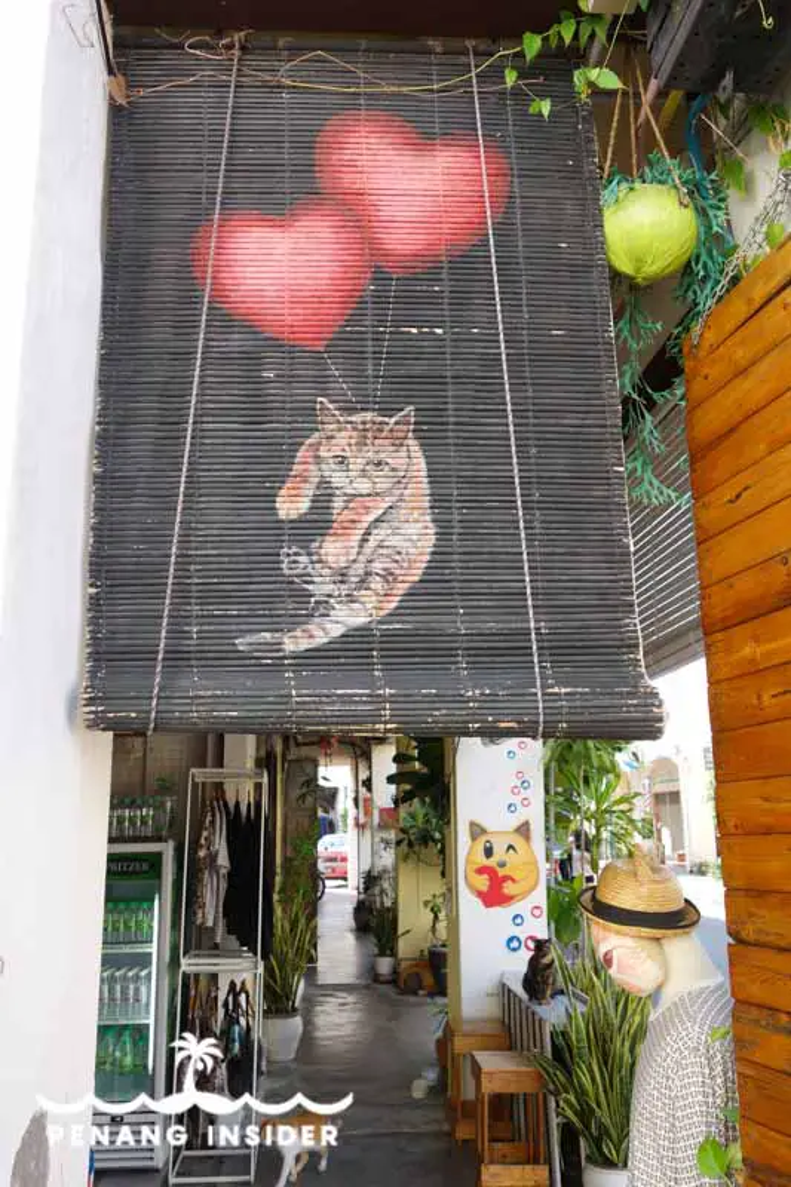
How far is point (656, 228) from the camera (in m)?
2.21
